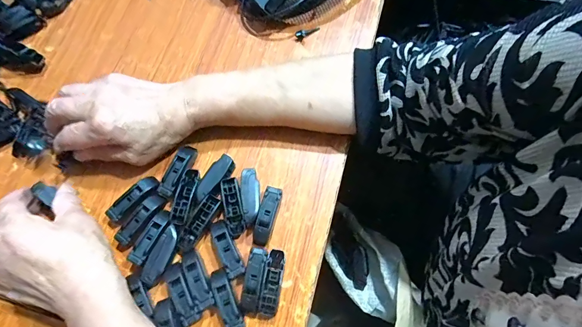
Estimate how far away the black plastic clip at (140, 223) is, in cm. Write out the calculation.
Opposite edges: (160, 196), (118, 242)
Real span ≈ 6.1 cm
Span in pixels = √((160 - 118)² + (242 - 196)²) = 62 px
Focal length ≈ 340 px
Depth = focal length × real span / span in pixels = 340 × 6.1 / 62 = 33.5 cm
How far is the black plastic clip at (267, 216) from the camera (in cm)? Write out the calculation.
Opposite edges: (274, 187), (258, 245)
Real span ≈ 5.8 cm
Span in pixels = √((274 - 258)² + (245 - 187)²) = 60 px
Depth = focal length × real span / span in pixels = 340 × 5.8 / 60 = 32.9 cm
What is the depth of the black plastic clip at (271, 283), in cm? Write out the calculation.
Opposite edges: (278, 250), (266, 318)
Real span ≈ 6.3 cm
Span in pixels = √((278 - 266)² + (318 - 250)²) = 69 px
Depth = focal length × real span / span in pixels = 340 × 6.3 / 69 = 31.0 cm
